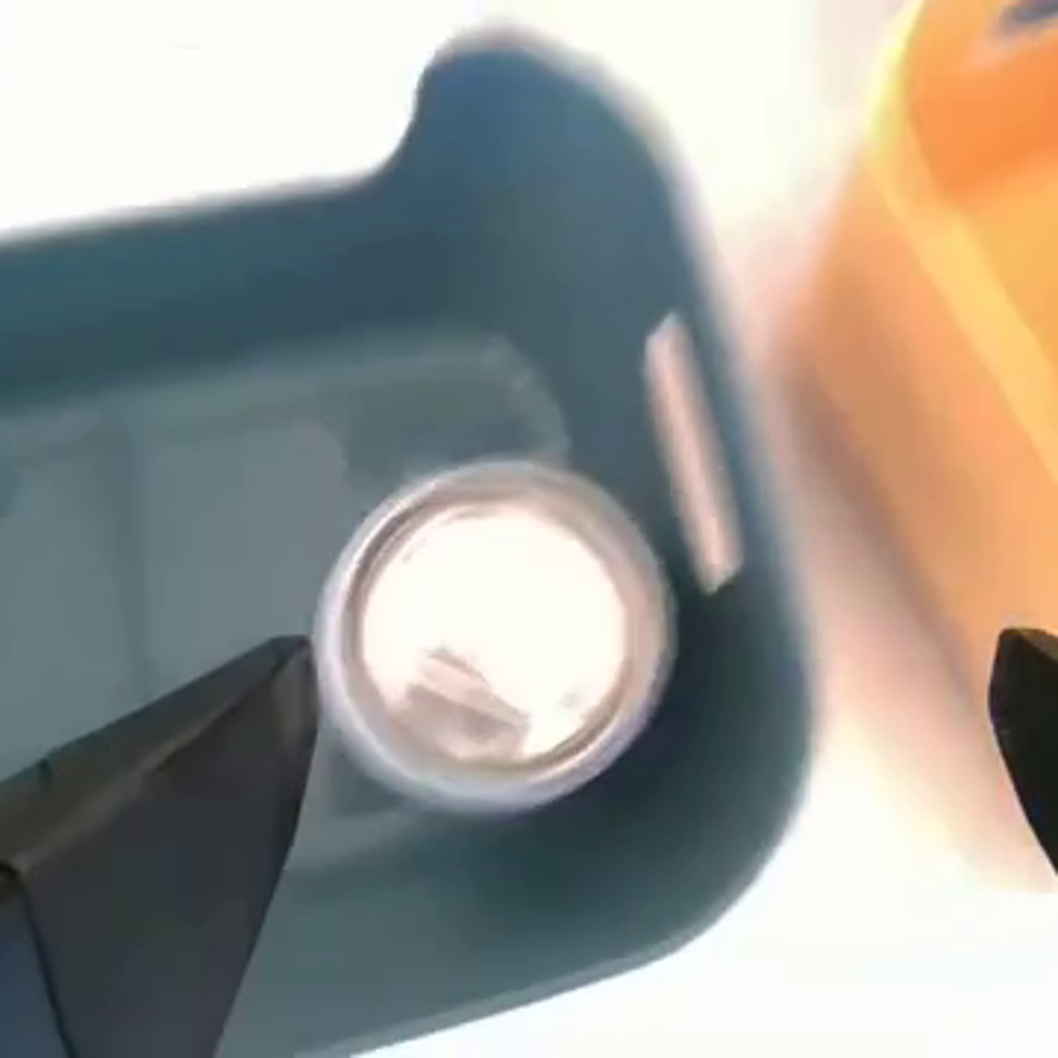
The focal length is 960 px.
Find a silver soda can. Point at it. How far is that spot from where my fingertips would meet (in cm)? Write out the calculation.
Where the fingertips would meet: at (663, 691), depth ≈ 10.9 cm
Silver soda can: at (495, 618), depth ≈ 16.3 cm
Forward = object depth - fingertip depth = 16.3 - 10.9 = 5.4 cm
Right of the fingertips ≈ -2.3 cm
Down from the fingertips ≈ -0.3 cm
Total distance = sqrt(forward^2 + right^2 + down^2) = sqrt(5.4^2 + (-2.3)^2 + (-0.3)^2) = 5.9 cm
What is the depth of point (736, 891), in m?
0.165
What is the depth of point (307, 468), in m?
0.295
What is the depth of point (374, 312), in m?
0.290
